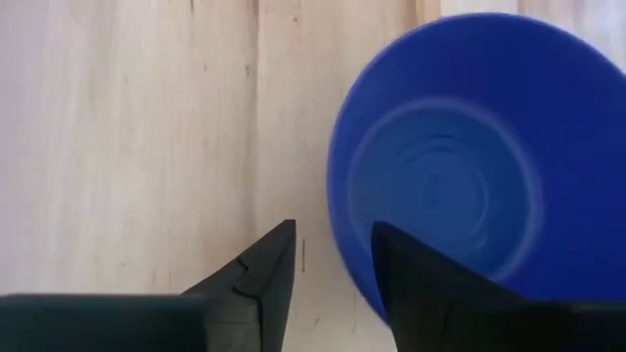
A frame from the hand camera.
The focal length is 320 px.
the spot at pixel (x=541, y=35) → the spot at pixel (x=66, y=276) length (inches) = 8.1
sensor-to-spot at pixel (x=415, y=39) distance (inches) = 4.4
the spot at pixel (x=194, y=179) to the spot at pixel (x=478, y=257) dist (inches) = 5.0
the spot at pixel (x=609, y=45) depth estimate (inches) = 6.8
the spot at pixel (x=541, y=35) observed depth (inches) = 4.4
